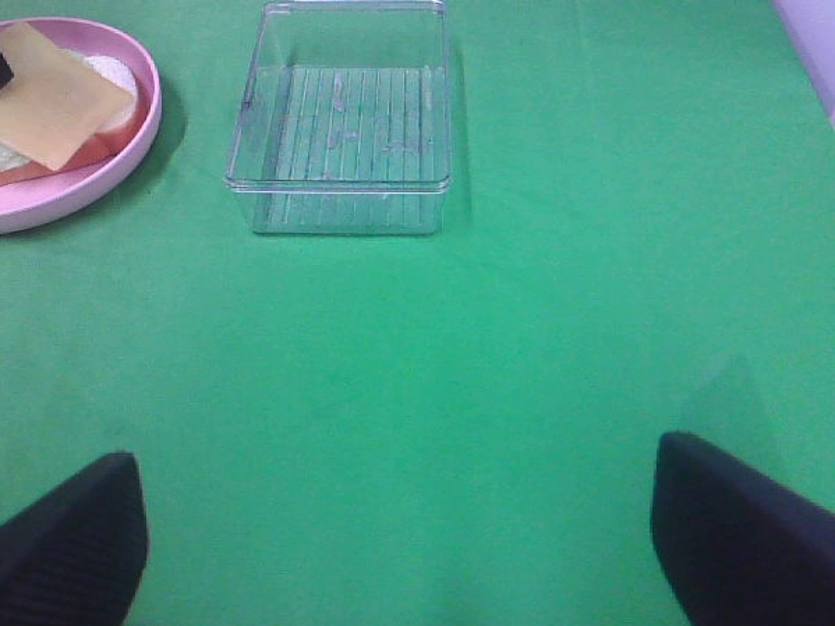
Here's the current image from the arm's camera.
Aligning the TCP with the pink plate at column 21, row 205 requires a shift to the left.
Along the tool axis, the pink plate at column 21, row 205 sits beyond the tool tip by 12.7 inches.
